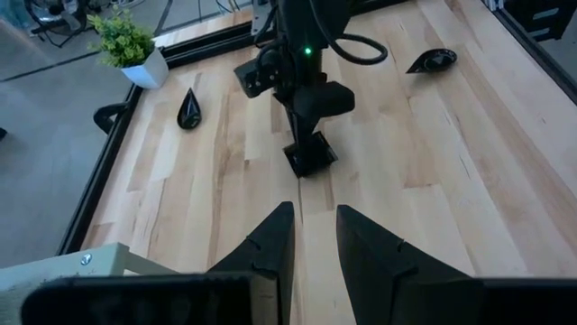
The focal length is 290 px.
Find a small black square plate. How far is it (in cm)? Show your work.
Position in the image: (311, 157)
Endpoints: (290, 165), (329, 145)
Size in the image = sqrt((329 - 290)^2 + (165 - 145)^2) = 44 px
Real size: about 6.2 cm
Depth = focal length * real size / size in the image = 290 * 6.2 / 44 = 40.9 cm
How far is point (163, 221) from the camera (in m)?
0.439
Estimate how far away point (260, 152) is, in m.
0.466
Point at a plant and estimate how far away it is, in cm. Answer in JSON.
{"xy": [127, 43], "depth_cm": 56.5}
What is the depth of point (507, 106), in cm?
38.9
